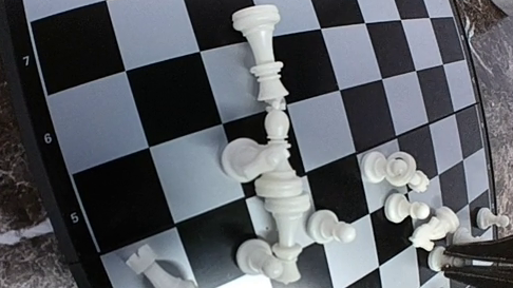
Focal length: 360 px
Which is further into the scene, the board or the small cream pawn at (323, 226)? Reply in plain English. -> The small cream pawn is further away.
Please estimate the real-world length of the small cream pawn at (323, 226), taking its longest visible dimension. (in cm) Reply in plain English. -> I'd guess 2.1 cm.
How wide is the small cream pawn at (323, 226) where the fingers would close on it (cm)? Reply in plain English. -> 1.4 cm
